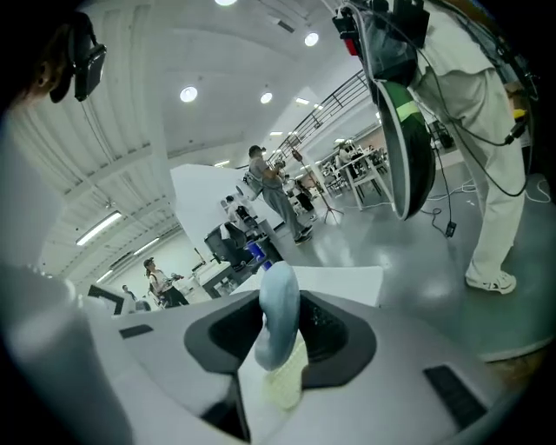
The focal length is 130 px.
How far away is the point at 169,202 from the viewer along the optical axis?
2.70 metres

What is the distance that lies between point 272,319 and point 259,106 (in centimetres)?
664.8

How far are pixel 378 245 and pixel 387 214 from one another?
23.86 inches

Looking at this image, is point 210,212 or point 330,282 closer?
point 330,282

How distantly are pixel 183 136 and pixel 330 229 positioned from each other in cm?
609.4

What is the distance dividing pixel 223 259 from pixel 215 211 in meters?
1.49

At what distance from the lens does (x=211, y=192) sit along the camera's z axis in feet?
11.71

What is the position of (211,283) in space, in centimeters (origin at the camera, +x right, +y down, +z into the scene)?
(-74.2, 65.1, 126.7)

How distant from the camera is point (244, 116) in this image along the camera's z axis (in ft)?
15.16

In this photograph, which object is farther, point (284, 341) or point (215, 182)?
point (215, 182)

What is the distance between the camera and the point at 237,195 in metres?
4.19

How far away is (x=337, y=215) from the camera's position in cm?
236.1

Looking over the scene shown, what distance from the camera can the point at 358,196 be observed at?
1776mm

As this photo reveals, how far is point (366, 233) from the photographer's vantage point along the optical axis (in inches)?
51.20

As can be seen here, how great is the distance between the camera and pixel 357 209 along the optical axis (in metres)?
2.04

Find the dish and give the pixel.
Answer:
(286,382)

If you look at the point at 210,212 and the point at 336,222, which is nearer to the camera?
the point at 336,222

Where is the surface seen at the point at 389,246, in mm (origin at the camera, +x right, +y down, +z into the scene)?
(922, 186, 901)
